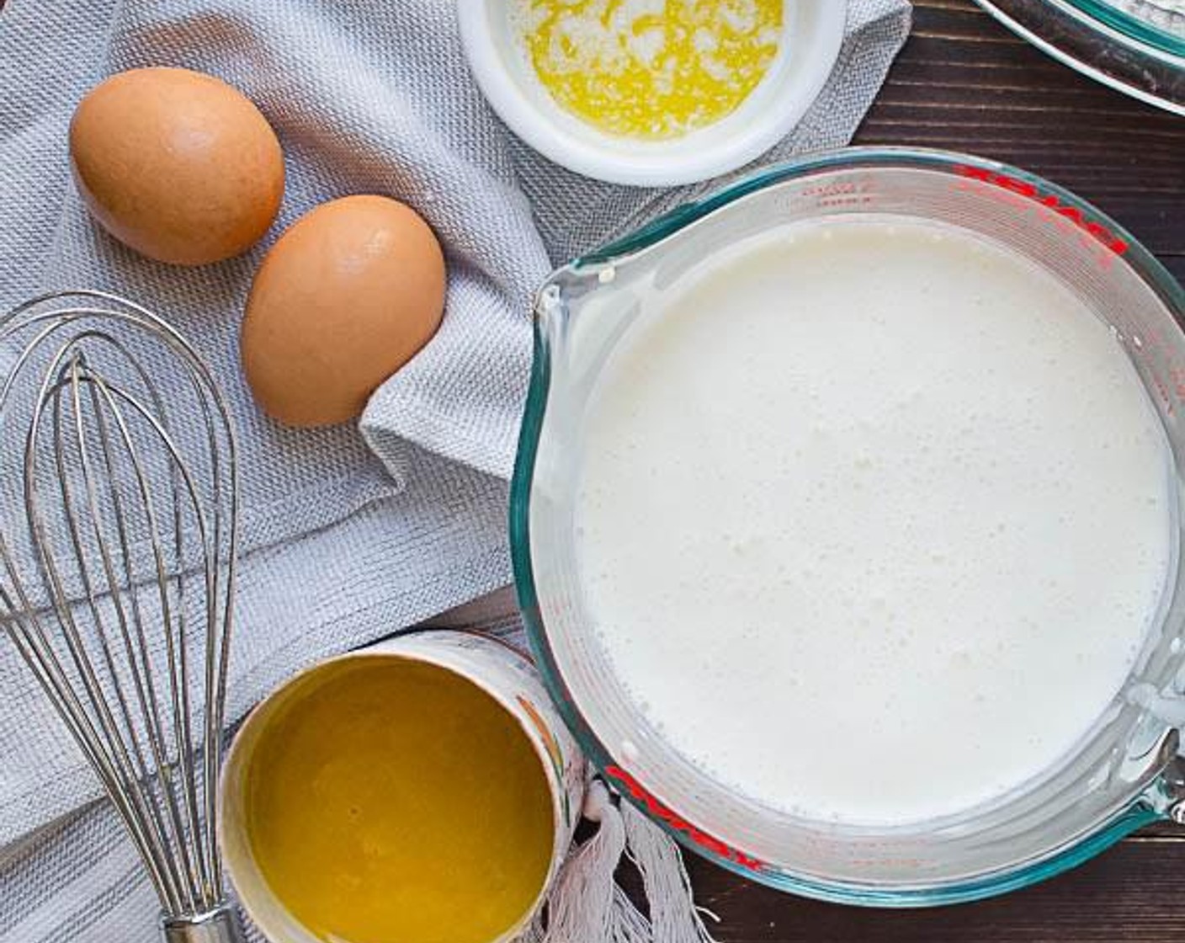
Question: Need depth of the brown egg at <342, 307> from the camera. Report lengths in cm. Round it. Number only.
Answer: 63

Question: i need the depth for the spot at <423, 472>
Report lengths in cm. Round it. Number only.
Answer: 67

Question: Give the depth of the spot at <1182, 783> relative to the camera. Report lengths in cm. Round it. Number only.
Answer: 59

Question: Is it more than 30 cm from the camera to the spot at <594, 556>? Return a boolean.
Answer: True

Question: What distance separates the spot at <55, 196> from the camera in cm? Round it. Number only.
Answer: 67

